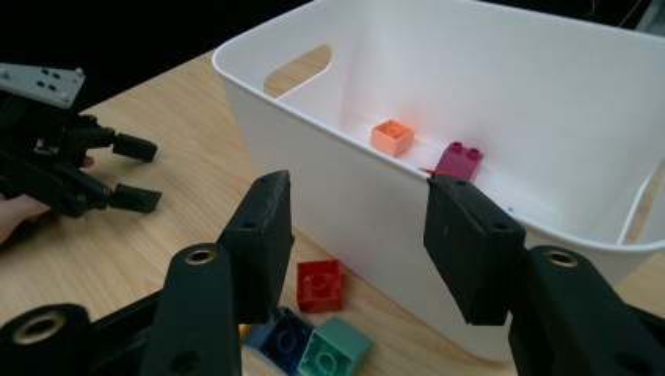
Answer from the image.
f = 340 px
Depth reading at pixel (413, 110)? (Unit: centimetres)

Approximately 34.5 cm.

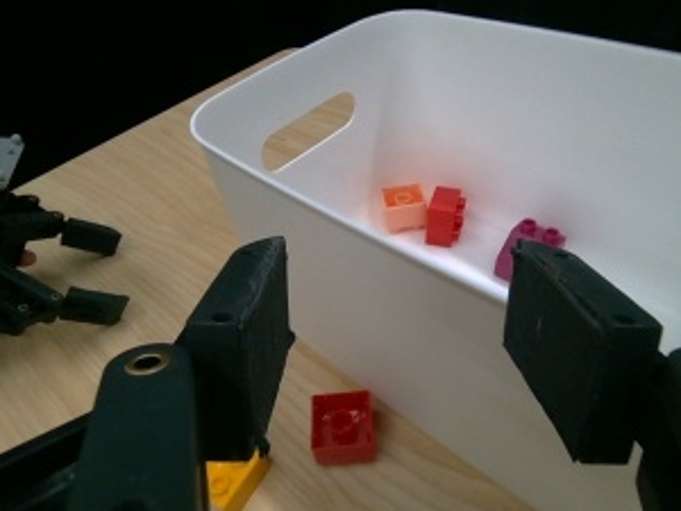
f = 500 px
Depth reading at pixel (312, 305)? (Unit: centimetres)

Approximately 25.5 cm.

